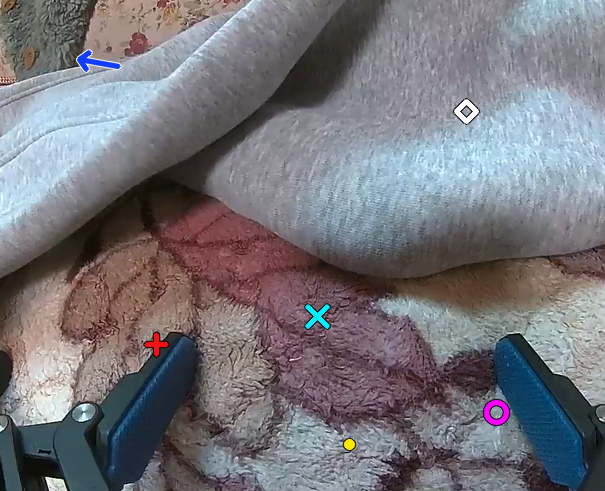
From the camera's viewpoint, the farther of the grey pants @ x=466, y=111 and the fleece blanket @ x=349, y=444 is the grey pants.
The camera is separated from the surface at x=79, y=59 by 0.31m.
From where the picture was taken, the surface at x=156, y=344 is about 0.12m away.
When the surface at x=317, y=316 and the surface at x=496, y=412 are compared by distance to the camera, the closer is the surface at x=496, y=412.
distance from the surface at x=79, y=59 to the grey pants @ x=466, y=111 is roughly 0.40m
